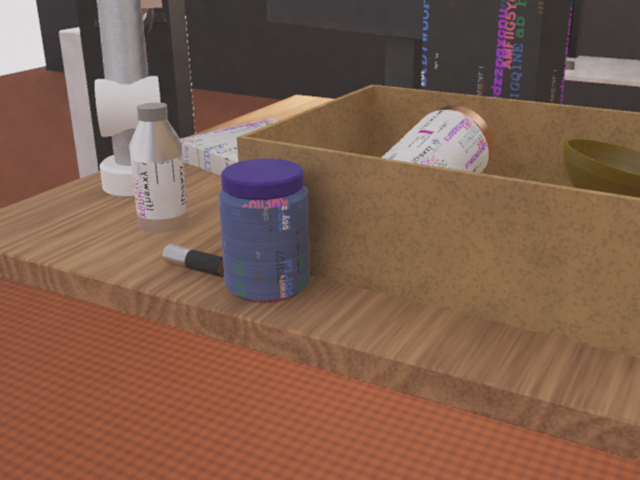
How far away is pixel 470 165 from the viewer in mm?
721

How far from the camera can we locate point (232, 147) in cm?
99.6

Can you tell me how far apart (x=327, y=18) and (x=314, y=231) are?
64.3 cm

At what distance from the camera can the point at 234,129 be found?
107.9cm

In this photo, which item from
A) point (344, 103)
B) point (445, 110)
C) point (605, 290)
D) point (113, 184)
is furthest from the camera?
point (113, 184)

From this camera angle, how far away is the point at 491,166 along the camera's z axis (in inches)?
33.34

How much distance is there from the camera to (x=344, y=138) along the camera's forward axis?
853 mm

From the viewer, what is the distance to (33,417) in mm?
1713

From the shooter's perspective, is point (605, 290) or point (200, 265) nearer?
point (605, 290)

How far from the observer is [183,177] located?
2.637 feet

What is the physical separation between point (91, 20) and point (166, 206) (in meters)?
1.410

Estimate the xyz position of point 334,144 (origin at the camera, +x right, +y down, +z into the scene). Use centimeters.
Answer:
(1.6, -10.4, 83.7)

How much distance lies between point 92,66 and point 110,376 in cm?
83.4

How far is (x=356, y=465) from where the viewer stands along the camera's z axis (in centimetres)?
154.6

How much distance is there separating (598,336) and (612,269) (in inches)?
2.21

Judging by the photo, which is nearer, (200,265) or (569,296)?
(569,296)

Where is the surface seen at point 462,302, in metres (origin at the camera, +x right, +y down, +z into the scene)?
(0.116, 0.051, 0.627)
